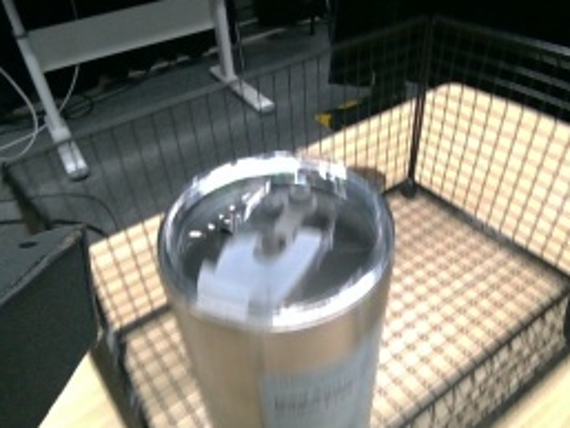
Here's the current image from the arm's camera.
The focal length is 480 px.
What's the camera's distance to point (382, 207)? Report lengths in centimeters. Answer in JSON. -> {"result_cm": 18.2}
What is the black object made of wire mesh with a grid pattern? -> It is a wire basket.
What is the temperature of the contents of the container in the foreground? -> The photo cannot show that.
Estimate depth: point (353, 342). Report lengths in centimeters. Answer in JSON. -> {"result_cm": 16.5}
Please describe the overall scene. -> A shiny metallic tumbler with a lid stands in the foreground, in front of a black wire mesh basket on a light wooden surface. Behind them are a dark floor, some cables and the pale legs of a piece of furniture. The image is somewhat blurred.
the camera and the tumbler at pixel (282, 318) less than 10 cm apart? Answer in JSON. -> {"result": false}
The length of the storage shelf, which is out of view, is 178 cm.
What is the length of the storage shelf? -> 178 cm.
